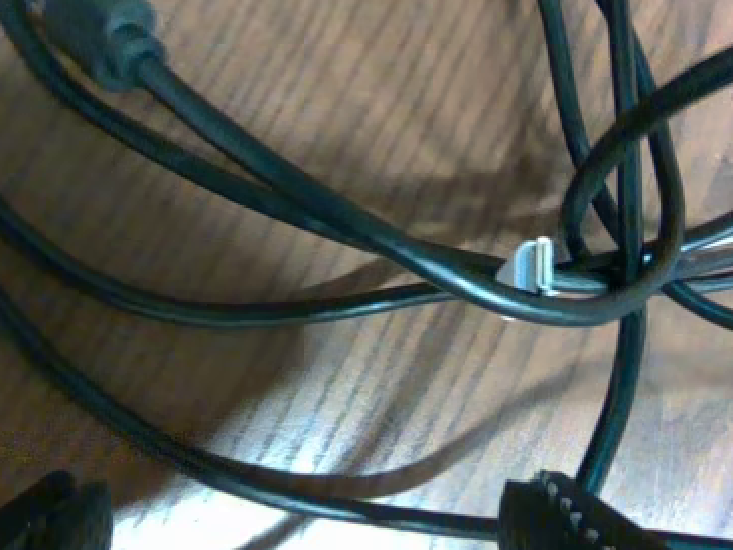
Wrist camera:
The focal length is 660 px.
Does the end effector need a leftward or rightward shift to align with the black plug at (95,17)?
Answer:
left
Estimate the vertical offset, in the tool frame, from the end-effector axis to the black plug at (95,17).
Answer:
up 2.5 inches
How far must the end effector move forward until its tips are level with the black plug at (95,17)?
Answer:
1.7 inches
